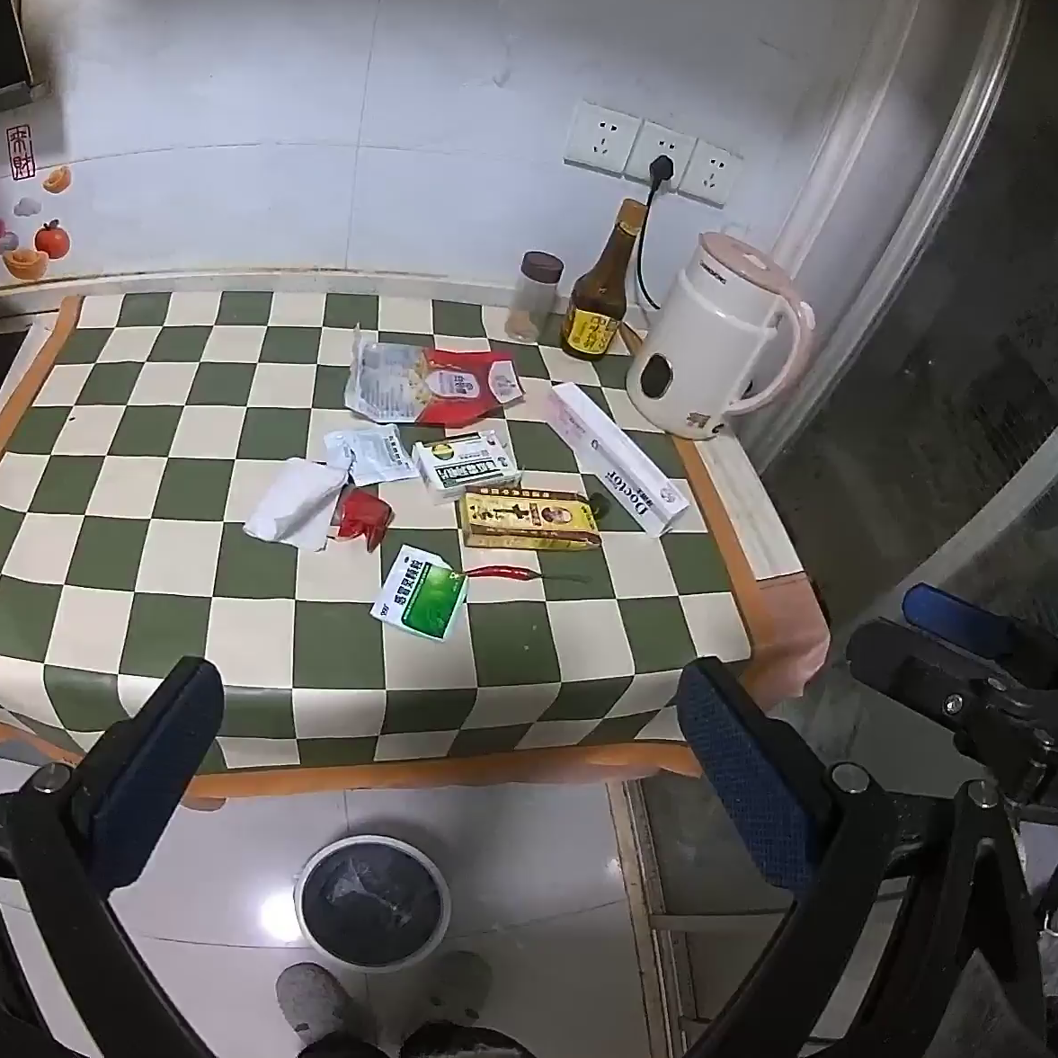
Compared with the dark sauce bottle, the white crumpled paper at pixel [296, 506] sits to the left in the photo.
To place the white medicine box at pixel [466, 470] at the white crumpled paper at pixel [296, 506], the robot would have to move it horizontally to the left in the image.
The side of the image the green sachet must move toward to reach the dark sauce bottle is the right.
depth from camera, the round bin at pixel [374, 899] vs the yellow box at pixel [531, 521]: farther
